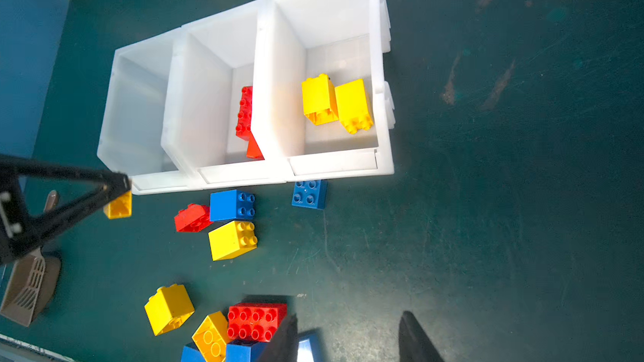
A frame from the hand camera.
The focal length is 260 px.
How much distance separates the camera from the containers at 280,90? Roughly is fine. Write numbers in words.
=> twenty-eight centimetres
Should the TCP slide left or right to align with the containers at 280,90?
=> left
Where does the containers at 280,90 lie vertically with respect to the gripper's line of approach, according to the wrist camera? Roughly is fine. Write numbers in words.
=> up five centimetres
